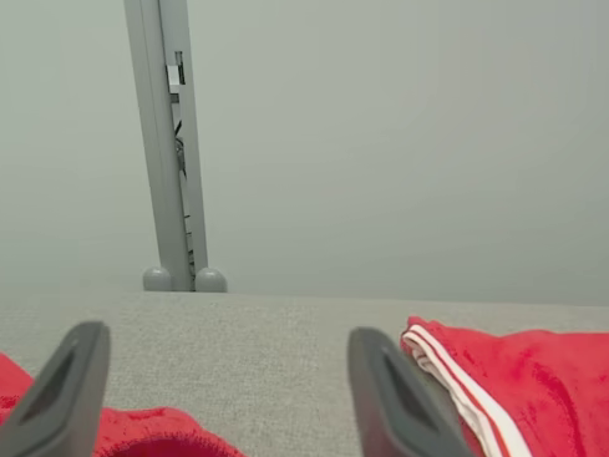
Give the range difference of point (372, 157) relative to point (228, 331).
[1] 12.5in [2] 3.5in [3] 6.6in
1
How far into the scene is point (75, 168), counting from the camera?
[1] 10.6in [2] 6.3in [3] 29.6in [4] 17.7in
3
What's the distance to point (279, 404) from the camera position?
[1] 24.3in [2] 12.4in
2
What's the z-distance of point (123, 186) from the camera?
[1] 17.6in [2] 10.4in [3] 29.8in
3
Tell me how far into the scene point (336, 250) sits, measured from the camera.
[1] 46.8in [2] 19.3in [3] 30.0in
3
Range to point (207, 141)?
[1] 13.0in [2] 63.0in [3] 5.9in [4] 28.7in
4
Any idea how far point (228, 331) is from point (123, 186)?
[1] 31.4in [2] 16.4in
2
